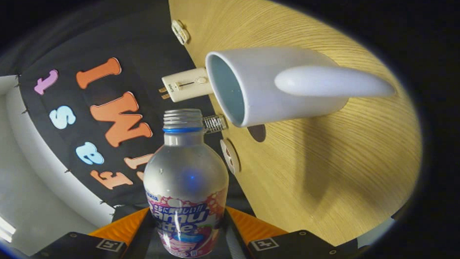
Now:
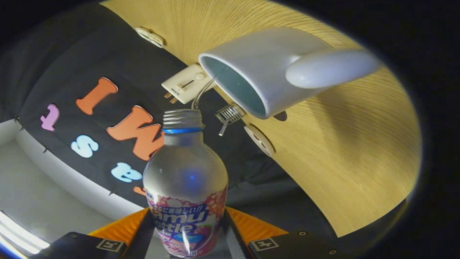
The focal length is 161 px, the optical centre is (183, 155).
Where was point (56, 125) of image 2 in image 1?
[47, 90]
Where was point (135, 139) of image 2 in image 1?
[112, 123]
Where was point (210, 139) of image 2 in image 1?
hidden
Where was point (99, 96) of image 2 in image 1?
[100, 73]
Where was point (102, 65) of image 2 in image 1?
[119, 47]
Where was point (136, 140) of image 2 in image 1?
[113, 124]
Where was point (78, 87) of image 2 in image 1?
[87, 60]
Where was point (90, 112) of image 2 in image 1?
[83, 87]
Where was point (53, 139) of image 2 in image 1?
[37, 103]
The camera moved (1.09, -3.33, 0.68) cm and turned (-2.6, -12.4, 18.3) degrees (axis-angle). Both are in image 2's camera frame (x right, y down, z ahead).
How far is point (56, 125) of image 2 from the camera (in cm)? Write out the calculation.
Same point in image 1: (47, 90)
Lens distortion: too large to triangulate
Depth: about 82.6 cm
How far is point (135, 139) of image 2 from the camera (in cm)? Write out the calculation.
Same point in image 1: (112, 123)
Lens distortion: too large to triangulate
Depth: about 99.1 cm
